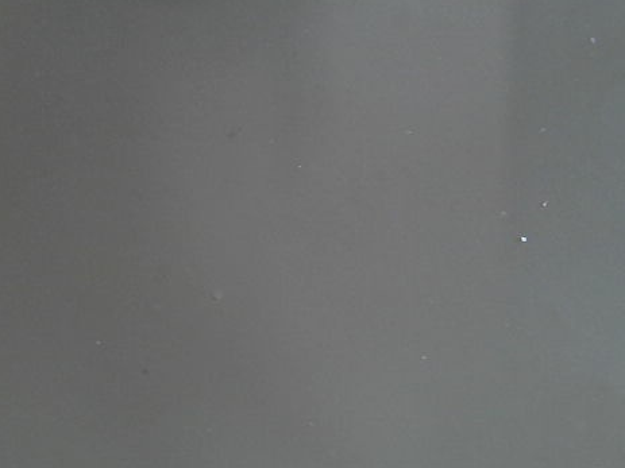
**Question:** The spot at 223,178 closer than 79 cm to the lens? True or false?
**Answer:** true

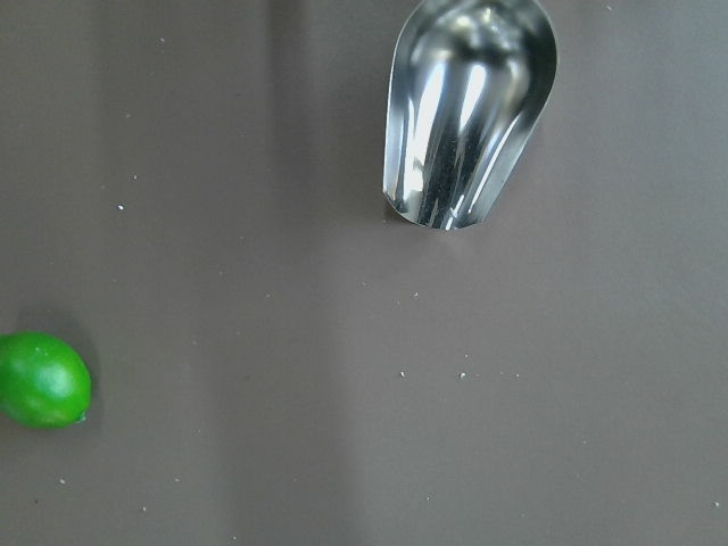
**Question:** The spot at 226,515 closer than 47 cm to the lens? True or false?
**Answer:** true

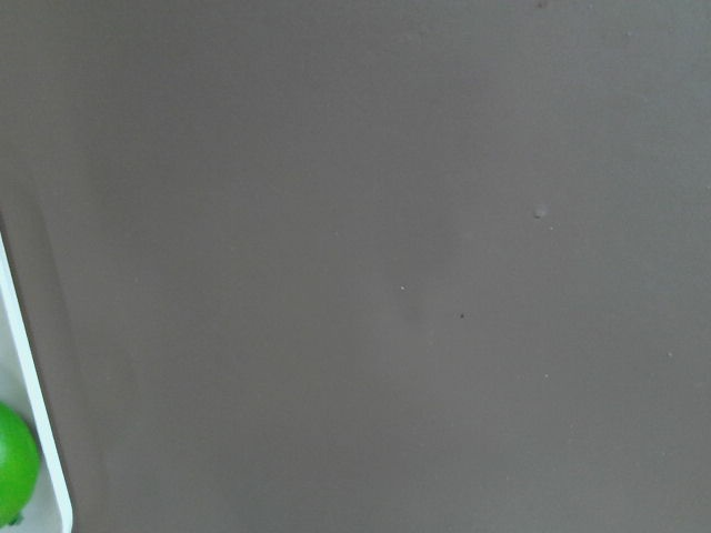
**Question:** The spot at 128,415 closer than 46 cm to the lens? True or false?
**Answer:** true

